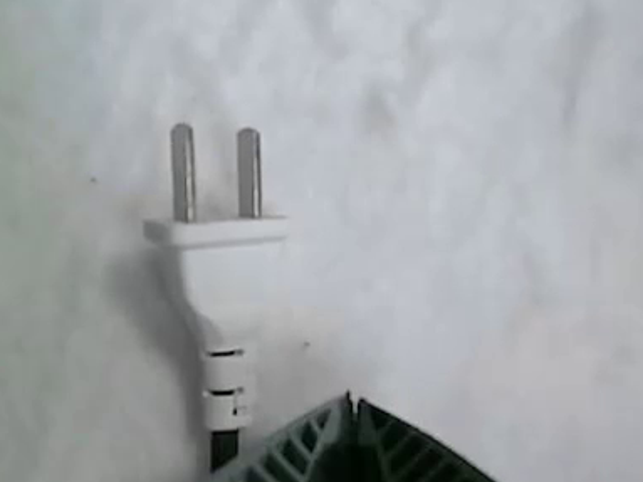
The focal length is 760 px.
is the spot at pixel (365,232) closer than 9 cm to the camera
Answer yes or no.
No

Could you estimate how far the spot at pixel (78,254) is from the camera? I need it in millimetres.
134 mm

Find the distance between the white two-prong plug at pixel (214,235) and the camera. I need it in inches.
4.7 in

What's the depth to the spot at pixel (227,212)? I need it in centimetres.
13.2 cm

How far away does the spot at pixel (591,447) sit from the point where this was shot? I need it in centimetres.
12.3 cm

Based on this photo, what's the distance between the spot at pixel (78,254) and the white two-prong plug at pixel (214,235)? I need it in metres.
0.029 m

